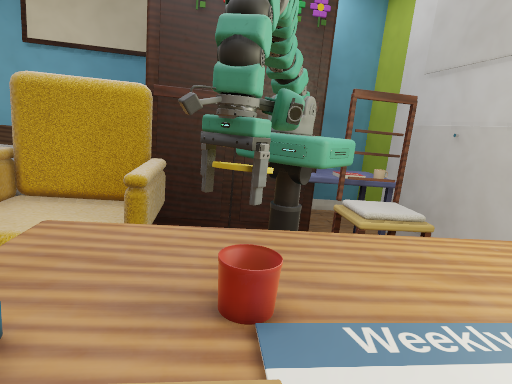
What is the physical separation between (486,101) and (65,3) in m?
4.089

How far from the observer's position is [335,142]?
41.57 inches

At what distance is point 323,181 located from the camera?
2598 mm

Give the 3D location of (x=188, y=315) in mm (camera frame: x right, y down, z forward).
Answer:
(-99, 181, 471)

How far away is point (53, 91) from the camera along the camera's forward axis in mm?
1669

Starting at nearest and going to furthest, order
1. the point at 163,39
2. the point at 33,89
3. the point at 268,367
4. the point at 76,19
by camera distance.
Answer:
the point at 268,367
the point at 33,89
the point at 163,39
the point at 76,19

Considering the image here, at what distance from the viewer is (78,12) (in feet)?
11.331

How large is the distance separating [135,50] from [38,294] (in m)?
3.714

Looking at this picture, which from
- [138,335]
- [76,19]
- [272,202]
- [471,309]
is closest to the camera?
[138,335]

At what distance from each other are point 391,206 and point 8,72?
4119 millimetres

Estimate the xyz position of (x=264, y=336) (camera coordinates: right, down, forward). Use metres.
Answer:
(0.011, 0.190, 0.423)

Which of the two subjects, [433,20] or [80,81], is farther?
[433,20]

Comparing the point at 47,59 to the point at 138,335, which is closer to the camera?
the point at 138,335

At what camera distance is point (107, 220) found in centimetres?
151.3

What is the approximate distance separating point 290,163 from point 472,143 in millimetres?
2082

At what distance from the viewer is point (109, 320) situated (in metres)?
0.443

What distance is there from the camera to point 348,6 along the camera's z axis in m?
3.859

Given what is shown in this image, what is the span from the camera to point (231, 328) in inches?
17.74

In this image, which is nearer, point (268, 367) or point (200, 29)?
point (268, 367)

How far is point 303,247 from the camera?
0.787 m

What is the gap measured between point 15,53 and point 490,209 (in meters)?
4.723

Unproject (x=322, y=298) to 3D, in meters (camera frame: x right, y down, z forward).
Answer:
(0.115, 0.184, 0.555)

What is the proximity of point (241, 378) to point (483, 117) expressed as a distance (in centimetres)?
274.3
